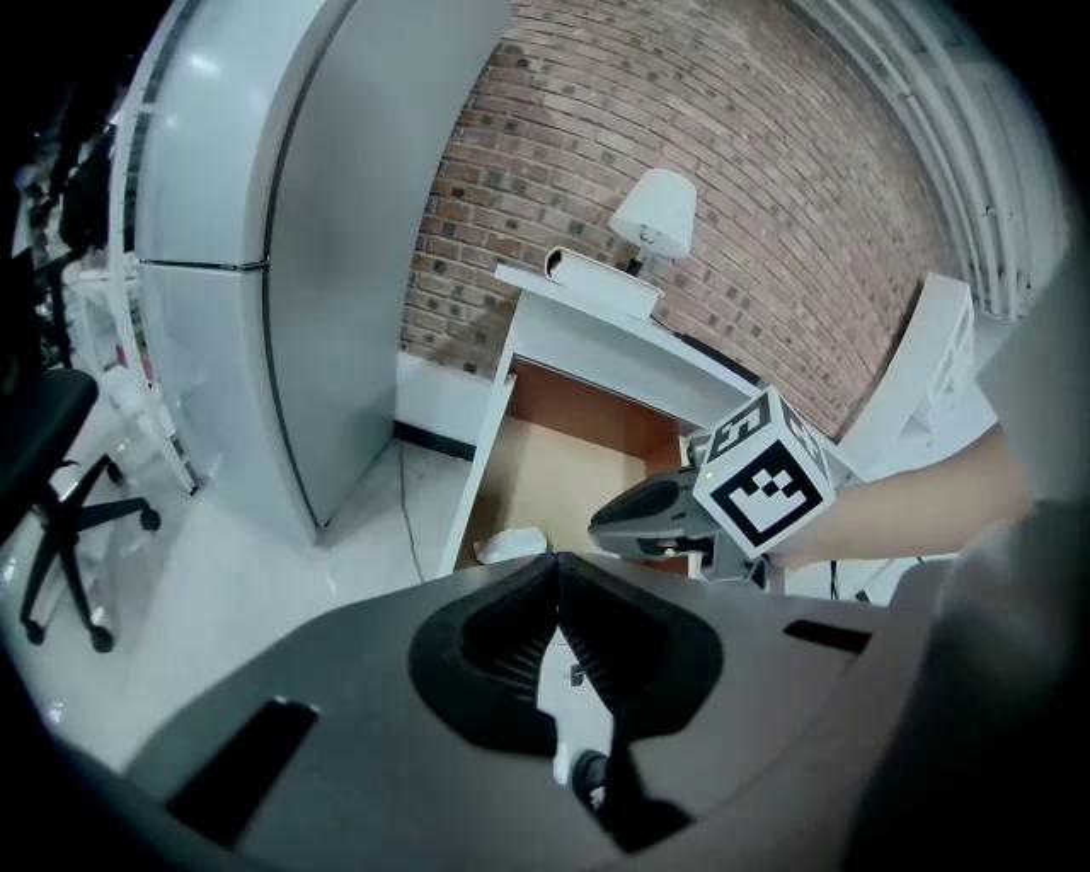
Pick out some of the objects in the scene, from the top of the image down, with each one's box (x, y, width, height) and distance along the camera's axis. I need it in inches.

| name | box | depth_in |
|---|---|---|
| white table lamp | [610, 169, 87, 107] | 17.5 |
| white nightstand | [438, 266, 320, 308] | 14.8 |

